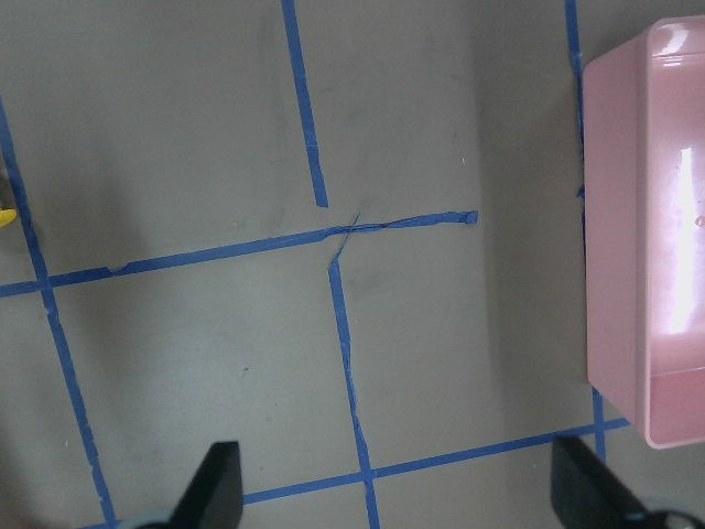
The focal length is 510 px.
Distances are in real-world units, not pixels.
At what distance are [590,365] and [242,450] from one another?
1.100 ft

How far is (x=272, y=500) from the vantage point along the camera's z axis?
486 mm

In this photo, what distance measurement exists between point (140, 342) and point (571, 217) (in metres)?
0.399

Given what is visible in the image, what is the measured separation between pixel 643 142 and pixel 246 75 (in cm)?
30.5

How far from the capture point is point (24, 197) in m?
0.416

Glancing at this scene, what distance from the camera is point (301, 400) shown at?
0.470 meters

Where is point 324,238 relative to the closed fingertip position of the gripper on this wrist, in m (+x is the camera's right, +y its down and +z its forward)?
(-0.038, -0.082, 0.285)

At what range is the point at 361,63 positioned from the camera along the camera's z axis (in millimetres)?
422

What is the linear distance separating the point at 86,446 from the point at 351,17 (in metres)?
0.438

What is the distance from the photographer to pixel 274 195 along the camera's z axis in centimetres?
43.5

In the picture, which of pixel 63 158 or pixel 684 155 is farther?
pixel 684 155

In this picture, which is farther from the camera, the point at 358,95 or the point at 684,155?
the point at 684,155

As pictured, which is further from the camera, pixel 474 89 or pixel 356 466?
pixel 356 466

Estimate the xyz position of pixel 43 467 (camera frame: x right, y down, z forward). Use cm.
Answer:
(-28.0, 18.2, 45.9)

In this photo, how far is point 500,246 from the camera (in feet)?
1.516

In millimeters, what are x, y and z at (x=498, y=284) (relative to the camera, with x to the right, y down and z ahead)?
(132, 17, 468)

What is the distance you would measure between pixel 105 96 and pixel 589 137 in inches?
15.87

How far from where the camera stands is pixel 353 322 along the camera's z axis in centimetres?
46.1

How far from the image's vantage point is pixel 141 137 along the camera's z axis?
416mm

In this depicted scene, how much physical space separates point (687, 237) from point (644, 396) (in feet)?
0.573

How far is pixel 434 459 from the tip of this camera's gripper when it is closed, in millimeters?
363

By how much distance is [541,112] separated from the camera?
0.444 m

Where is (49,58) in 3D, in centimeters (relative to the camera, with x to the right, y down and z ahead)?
(-23.9, -16.3, 39.9)

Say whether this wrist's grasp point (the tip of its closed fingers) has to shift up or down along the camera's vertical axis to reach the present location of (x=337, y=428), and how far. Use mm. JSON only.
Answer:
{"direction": "down", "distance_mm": 93}

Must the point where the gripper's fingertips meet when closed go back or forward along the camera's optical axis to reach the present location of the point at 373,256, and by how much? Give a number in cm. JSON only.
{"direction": "forward", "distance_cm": 29.2}
